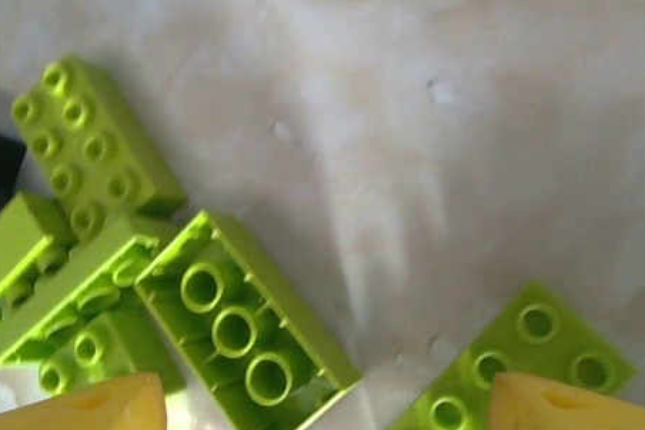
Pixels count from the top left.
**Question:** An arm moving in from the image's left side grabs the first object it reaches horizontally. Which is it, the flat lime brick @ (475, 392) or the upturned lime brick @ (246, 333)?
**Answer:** the upturned lime brick

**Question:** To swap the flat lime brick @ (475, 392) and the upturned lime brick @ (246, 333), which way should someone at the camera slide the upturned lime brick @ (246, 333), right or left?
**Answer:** right

